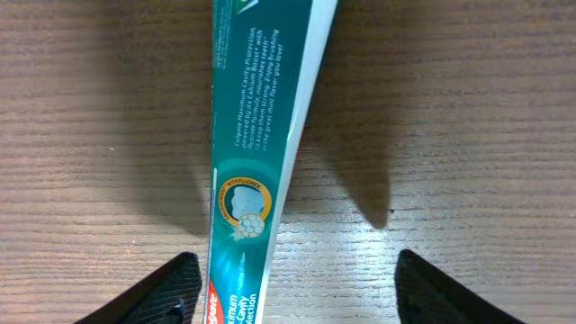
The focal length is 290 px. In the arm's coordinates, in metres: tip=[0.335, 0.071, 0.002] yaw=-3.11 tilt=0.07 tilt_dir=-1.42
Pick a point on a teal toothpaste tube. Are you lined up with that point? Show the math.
Teal toothpaste tube: pixel (271, 31)
Where the gripper would land: (288, 240)
Gap right in the image: about -0.004 m
Gap up in the image: about 0.070 m
Image right, in the arm's axes = (cos(yaw), sin(yaw)) = (cos(-3.11), sin(-3.11)) = (-1.000, -0.032)
Image up, in the arm's axes = (-sin(yaw), cos(yaw)) = (0.032, -1.000)
Move = gap right * image right + gap up * image up = -0.004 * (-1.000, -0.032) + 0.070 * (0.032, -1.000) = (0.006, -0.070) m
Target = tip + move = (0.335, 0.071) + (0.006, -0.070) = (0.341, 0.001) m
Distance to move = sqrt(0.006^2 + (-0.070)^2) = 0.070 m
Lined up (within 0.02 m)? 0.070 >= 0.02, so no
